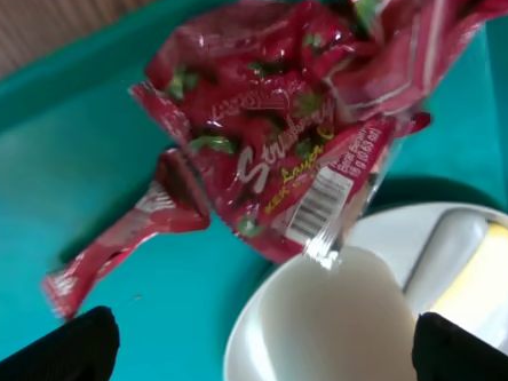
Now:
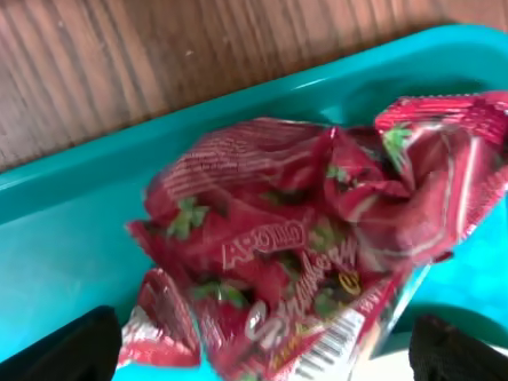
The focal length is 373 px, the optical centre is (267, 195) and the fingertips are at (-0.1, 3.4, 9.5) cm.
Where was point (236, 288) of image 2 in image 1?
[226, 138]
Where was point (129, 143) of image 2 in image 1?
[127, 30]
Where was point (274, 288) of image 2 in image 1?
[258, 135]
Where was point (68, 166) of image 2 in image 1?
[78, 56]
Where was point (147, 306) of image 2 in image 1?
[162, 180]
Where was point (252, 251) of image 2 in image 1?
[238, 107]
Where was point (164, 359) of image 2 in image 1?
[181, 226]
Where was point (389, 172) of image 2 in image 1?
[362, 36]
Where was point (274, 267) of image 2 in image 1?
[257, 119]
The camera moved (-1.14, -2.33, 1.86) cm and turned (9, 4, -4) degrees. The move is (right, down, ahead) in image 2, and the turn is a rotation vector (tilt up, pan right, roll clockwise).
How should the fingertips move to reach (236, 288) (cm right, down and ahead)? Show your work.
Match in image 1: (226, 138)
Lens distortion: small
With the camera's turn undone = (226, 138) rotated by (-9, -4, 4) degrees = (202, 193)
Disparity in y = 193 - 288 = -95 px
Pixels from centre = 193 - 195 = -2 px
Depth = (focal length * move down - pixels from centre * move ahead) / disparity = (373 * (-2.33) - (-2) * 1.86) / (-95) = (-869.09 - (-3.72)) / (-95) = -865.37 / (-95) = 9.1 cm
Right of the camera = (x - centre x) * depth / focal length = (236 - 267) * 9.1 / 373 = -0.8 cm
Down from the camera = (y - centre y) * depth / focal length = (288 - 195) * 9.1 / 373 = 2.3 cm
Offset = (right, down, depth) - fingertips = (-0.8, 2.3, 9.1) - (-0.1, 3.4, 9.5) = (-0.7, -1.1, -0.4) cm
Would closing now pinch that exact spot? maybe
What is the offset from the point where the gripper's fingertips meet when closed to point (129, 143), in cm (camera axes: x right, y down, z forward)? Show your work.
Match in image 1: (127, 30)
Lens distortion: small
With the camera's turn undone = (127, 30) rotated by (-9, -4, 4) degrees = (115, 83)
Disparity in y = 83 - 143 = -60 px
Pixels from centre = 83 - 195 = -112 px
Depth = (focal length * move down - pixels from centre * move ahead) / disparity = (373 * (-2.33) - (-112) * 1.86) / (-60) = (-869.09 - (-208.32)) / (-60) = -660.77 / (-60) = 11.0 cm
Right of the camera = (x - centre x) * depth / focal length = (129 - 267) * 11.0 / 373 = -4.1 cm
Down from the camera = (y - centre y) * depth / focal length = (143 - 195) * 11.0 / 373 = -1.5 cm
Offset = (right, down, depth) - fingertips = (-4.1, -1.5, 11.0) - (-0.1, 3.4, 9.5) = (-4.0, -4.9, 1.5) cm
Would closing now pinch that exact spot? no
